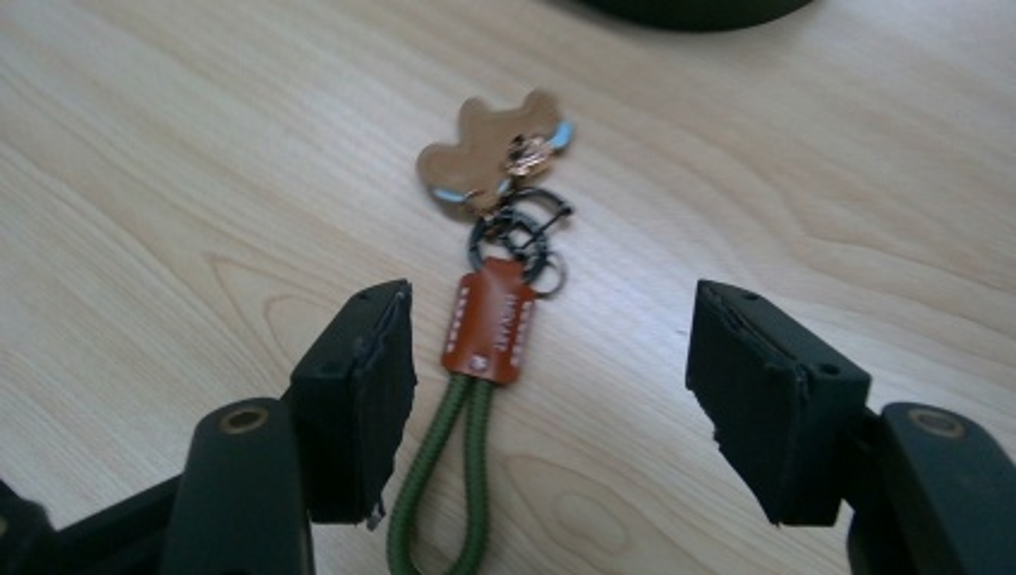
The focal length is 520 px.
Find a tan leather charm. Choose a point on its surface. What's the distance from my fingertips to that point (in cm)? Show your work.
Where the fingertips would meet: pixel (548, 317), depth ≈ 11.2 cm
Tan leather charm: pixel (494, 305), depth ≈ 16.7 cm
Ahead = object depth − fingertip depth = 16.7 − 11.2 = 5.5 cm
Right of the fingertips ≈ -1.3 cm
Down from the fingertips ≈ -0.1 cm
Straight-line distance = √(ahead² + right² + down²) = √(5.5² + (-1.3)² + (-0.1)²) = 5.7 cm
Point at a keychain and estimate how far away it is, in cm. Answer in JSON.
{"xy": [480, 173], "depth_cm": 18.4}
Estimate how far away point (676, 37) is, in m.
0.200
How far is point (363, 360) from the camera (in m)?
0.074
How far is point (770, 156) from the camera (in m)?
0.185
